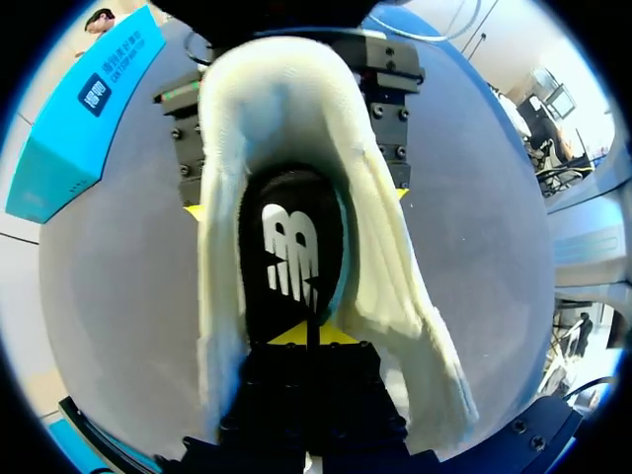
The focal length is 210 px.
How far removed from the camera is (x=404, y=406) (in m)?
0.13

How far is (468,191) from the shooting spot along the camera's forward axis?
6.48 inches

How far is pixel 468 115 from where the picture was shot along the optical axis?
0.600ft

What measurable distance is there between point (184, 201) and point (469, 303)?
9.19 inches

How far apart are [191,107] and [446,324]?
234 mm

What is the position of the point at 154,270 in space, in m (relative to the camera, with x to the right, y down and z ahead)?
(-0.137, 0.024, 0.140)

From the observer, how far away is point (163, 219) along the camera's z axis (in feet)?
0.48

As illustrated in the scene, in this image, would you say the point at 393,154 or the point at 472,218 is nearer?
the point at 393,154

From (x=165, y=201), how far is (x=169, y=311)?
0.311ft

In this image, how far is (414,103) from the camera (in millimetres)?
177

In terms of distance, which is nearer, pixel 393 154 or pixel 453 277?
pixel 393 154

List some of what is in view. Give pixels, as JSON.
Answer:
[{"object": "black insole", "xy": [291, 248]}]

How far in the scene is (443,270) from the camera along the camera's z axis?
5.98 inches

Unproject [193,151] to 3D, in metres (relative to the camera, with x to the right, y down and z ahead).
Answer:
(-0.060, -0.045, 0.084)

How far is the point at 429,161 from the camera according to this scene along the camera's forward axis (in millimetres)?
166

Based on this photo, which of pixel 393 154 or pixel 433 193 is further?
pixel 433 193

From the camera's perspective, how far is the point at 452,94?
187 mm

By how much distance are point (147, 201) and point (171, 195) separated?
0.101 feet
